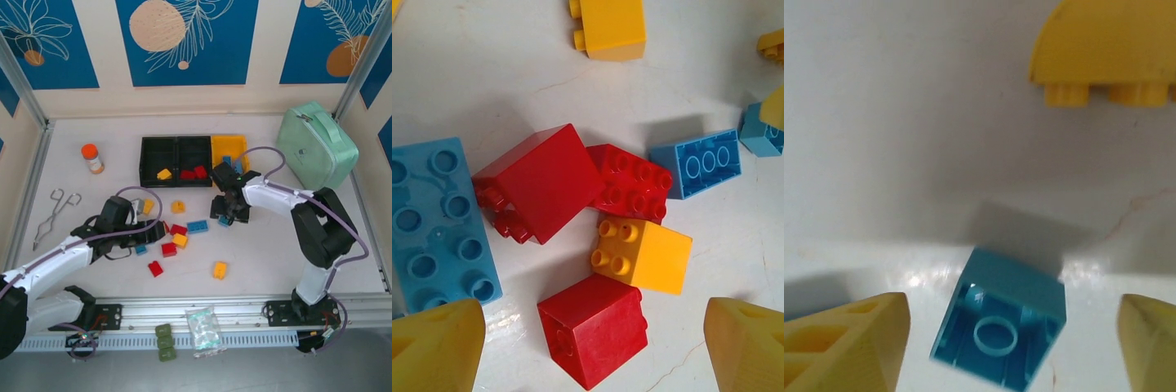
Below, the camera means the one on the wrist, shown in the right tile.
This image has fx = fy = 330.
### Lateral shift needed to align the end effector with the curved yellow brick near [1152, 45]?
Right: 24 mm

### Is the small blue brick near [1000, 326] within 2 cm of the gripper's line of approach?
Yes

